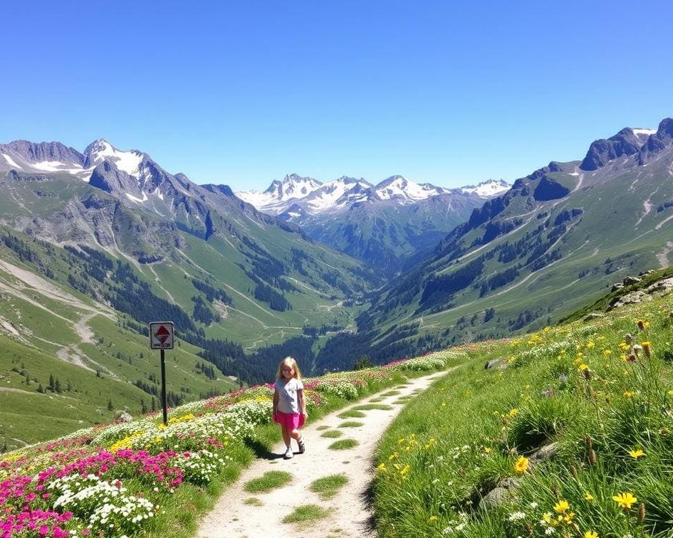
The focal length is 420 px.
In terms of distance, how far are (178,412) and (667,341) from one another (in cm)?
2636

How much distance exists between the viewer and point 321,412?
73.4ft

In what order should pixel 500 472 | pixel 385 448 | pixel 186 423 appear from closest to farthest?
pixel 500 472 → pixel 385 448 → pixel 186 423

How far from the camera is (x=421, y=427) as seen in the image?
526 inches

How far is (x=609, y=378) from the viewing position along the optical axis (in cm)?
791

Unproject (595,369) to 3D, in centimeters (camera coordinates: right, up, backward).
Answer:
(543, -213, -879)

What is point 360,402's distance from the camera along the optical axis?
26.1m

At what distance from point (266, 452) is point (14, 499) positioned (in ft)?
27.5

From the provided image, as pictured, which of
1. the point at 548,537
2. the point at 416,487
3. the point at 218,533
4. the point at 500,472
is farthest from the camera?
the point at 218,533

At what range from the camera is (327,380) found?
3005 cm

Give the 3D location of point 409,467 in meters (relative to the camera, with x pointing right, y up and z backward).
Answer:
(1.57, -4.26, -8.99)

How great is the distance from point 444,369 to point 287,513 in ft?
101

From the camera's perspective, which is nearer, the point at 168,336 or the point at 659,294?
the point at 168,336

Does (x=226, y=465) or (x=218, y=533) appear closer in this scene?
(x=218, y=533)

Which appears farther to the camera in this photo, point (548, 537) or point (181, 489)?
point (181, 489)

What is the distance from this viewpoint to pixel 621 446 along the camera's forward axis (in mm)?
4948

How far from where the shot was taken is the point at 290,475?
13.7 metres

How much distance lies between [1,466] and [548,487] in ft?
74.3

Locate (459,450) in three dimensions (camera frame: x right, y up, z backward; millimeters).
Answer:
(2461, -3646, -8374)

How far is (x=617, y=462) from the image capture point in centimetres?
491

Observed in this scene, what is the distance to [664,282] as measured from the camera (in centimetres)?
3968

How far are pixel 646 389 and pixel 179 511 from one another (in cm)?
1000

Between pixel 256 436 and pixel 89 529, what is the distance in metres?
8.43
